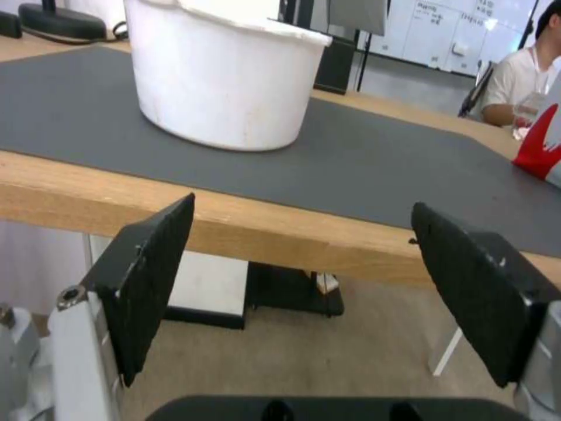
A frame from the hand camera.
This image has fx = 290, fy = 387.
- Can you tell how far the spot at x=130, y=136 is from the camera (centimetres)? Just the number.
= 26.6
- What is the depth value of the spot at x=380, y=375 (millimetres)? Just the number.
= 1108
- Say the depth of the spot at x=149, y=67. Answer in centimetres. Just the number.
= 25.5
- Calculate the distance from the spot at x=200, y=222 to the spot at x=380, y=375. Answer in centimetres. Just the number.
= 111.9
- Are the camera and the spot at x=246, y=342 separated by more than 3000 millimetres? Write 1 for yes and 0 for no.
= 0
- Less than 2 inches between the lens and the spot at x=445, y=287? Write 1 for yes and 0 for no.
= 0
